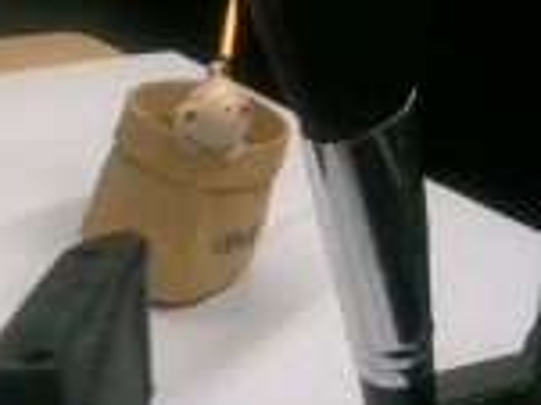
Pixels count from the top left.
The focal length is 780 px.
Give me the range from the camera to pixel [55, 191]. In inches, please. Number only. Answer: 15.9
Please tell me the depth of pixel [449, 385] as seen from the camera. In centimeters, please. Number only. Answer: 15.3
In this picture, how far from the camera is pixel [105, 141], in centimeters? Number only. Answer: 47.3
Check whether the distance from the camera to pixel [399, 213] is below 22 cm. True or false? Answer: True.
